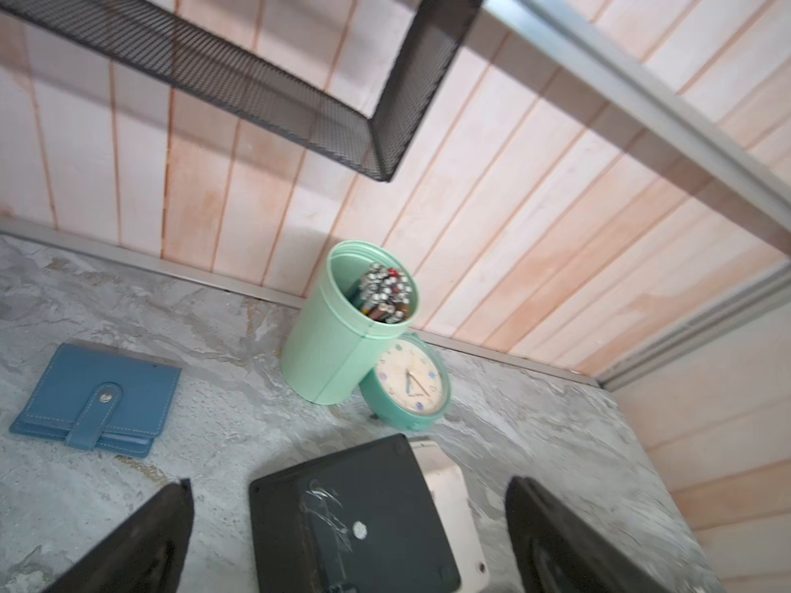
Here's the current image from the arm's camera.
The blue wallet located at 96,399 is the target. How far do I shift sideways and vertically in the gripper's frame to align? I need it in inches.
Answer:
It's 8.6 in to the left and 4.3 in down in the gripper's frame.
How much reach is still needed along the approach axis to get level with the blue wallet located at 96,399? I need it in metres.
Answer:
Approximately 0.159 m.
